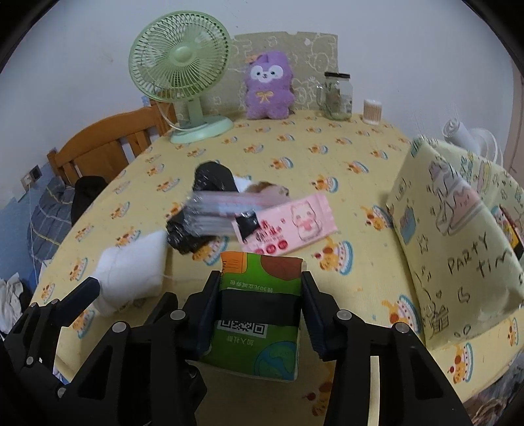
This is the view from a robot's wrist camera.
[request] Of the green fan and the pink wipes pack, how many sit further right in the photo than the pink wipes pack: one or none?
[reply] None
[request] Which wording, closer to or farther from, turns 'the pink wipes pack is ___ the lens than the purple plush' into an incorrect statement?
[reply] Farther from
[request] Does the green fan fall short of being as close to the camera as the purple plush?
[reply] No
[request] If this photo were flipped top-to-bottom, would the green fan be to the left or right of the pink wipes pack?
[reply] Left
